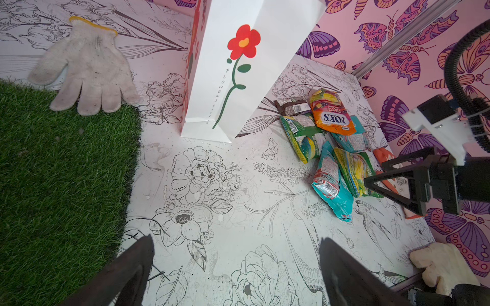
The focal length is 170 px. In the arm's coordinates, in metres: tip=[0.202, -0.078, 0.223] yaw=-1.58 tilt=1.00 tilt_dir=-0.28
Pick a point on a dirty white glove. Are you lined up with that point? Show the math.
Dirty white glove: at (99, 72)
Going straight down, the gripper lands at: (180, 247)
Error right in the image: about -0.185 m
Error up in the image: about 0.273 m
Image right, in the arm's axes = (cos(yaw), sin(yaw)) = (cos(-1.58), sin(-1.58)) = (-0.009, -1.000)
Image up, in the arm's axes = (-sin(yaw), cos(yaw)) = (1.000, -0.009)
Move = error right * image right + error up * image up = -0.185 * (-0.009, -1.000) + 0.273 * (1.000, -0.009) = (0.275, 0.183) m
Target = tip + move = (0.202, -0.078) + (0.275, 0.183) = (0.477, 0.105) m
Length of the move = sqrt(0.275^2 + 0.183^2) = 0.330 m
Lined up (within 0.02 m)? 0.330 >= 0.02, so no
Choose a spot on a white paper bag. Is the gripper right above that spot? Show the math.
White paper bag: at (249, 36)
Going straight down, the gripper lands at: (180, 247)
Error right in the image: about 0.020 m
Error up in the image: about 0.192 m
Image right, in the arm's axes = (cos(yaw), sin(yaw)) = (cos(-1.58), sin(-1.58)) = (-0.009, -1.000)
Image up, in the arm's axes = (-sin(yaw), cos(yaw)) = (1.000, -0.009)
Move = error right * image right + error up * image up = 0.020 * (-0.009, -1.000) + 0.192 * (1.000, -0.009) = (0.192, -0.022) m
Target = tip + move = (0.202, -0.078) + (0.192, -0.022) = (0.394, -0.100) m
Length of the move = sqrt(0.192^2 + (-0.022)^2) = 0.193 m
Lined up (within 0.02 m)? 0.193 >= 0.02, so no
